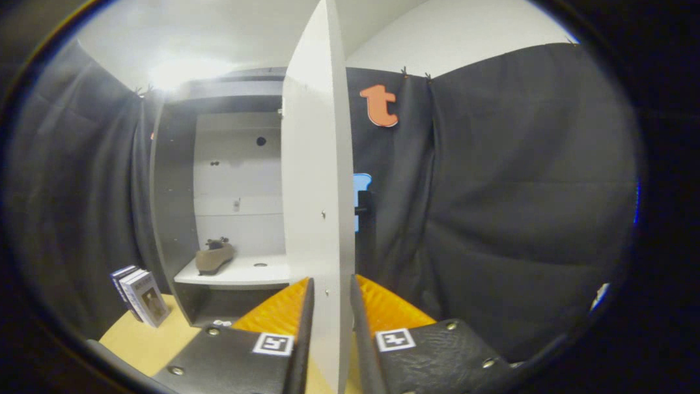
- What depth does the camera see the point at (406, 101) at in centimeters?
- approximately 101.7 cm
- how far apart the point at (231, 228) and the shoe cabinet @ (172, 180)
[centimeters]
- approximately 30.7 cm
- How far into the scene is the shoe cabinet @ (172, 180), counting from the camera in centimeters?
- approximately 46.0 cm
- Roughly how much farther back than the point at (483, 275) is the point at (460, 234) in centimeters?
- approximately 14.5 cm
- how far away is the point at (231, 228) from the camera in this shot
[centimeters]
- approximately 68.7 cm
